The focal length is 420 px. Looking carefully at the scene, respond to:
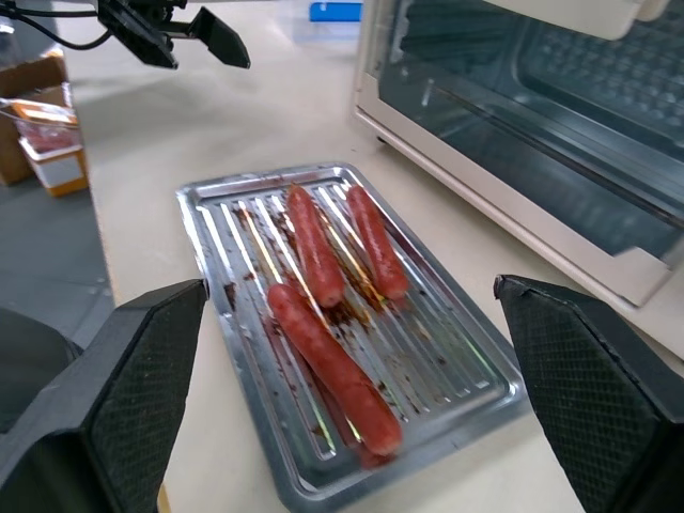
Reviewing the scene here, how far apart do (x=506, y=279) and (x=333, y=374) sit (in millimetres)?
119

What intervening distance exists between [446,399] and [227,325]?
4.67 inches

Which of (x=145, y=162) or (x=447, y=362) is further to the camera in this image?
(x=145, y=162)

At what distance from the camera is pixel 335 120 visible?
0.428 m

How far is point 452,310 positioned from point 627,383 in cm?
19.1

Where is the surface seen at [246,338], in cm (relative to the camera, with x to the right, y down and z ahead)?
(-4.7, 4.3, 22.1)

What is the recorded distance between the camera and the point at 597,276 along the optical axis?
0.824 ft

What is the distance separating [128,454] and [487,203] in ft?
0.948

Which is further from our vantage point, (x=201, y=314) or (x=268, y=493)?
(x=268, y=493)

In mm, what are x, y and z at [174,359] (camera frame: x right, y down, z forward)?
(-31, 20, 80)

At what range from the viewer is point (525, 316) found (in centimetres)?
9.0

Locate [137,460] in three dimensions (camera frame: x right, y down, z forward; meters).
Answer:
(-0.031, 0.032, 0.065)

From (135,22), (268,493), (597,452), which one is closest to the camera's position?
(597,452)

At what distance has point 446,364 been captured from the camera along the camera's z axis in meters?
0.221

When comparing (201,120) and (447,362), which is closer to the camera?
(447,362)

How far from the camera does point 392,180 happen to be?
1.178ft

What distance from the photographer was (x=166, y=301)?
0.267 feet

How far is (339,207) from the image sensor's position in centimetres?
31.3

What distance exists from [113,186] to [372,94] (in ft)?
0.730

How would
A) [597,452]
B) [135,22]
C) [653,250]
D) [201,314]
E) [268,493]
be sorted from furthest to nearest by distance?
[135,22]
[653,250]
[268,493]
[201,314]
[597,452]

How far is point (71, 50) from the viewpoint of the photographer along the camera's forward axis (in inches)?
19.94

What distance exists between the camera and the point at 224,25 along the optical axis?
377mm

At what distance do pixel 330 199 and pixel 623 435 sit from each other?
10.72 inches
